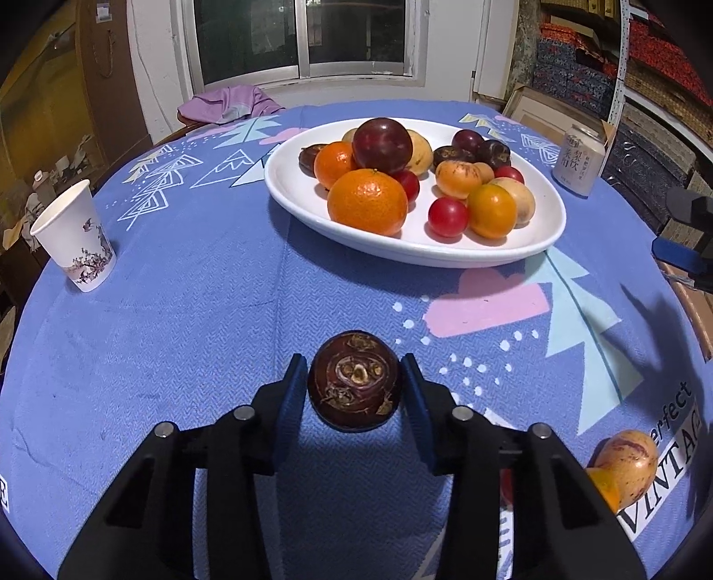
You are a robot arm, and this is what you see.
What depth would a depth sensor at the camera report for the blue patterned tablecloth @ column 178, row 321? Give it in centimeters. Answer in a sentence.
The image puts the blue patterned tablecloth @ column 178, row 321 at a depth of 14.5 cm.

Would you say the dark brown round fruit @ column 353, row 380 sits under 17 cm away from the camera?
Yes

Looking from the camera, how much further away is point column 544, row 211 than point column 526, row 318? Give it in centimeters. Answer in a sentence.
The extra depth of point column 544, row 211 over point column 526, row 318 is 4.0 cm.

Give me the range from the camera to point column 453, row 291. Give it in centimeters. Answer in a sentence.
Point column 453, row 291 has a depth from the camera of 15.7 cm.

